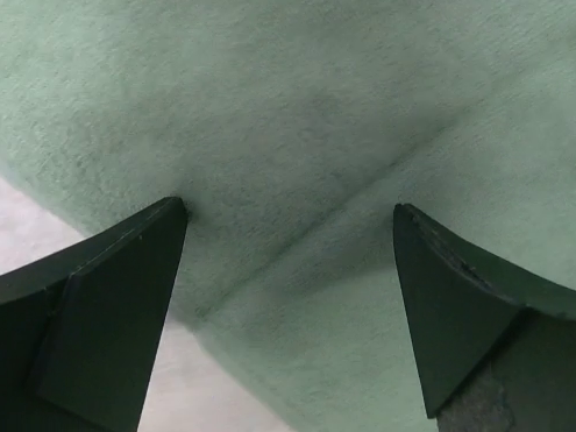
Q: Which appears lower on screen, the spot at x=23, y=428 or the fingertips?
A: the spot at x=23, y=428
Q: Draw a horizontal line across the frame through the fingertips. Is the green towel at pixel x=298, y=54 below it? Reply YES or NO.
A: NO
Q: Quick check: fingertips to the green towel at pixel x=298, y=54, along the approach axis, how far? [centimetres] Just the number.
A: 3
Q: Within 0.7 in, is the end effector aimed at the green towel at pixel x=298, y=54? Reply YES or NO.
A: NO
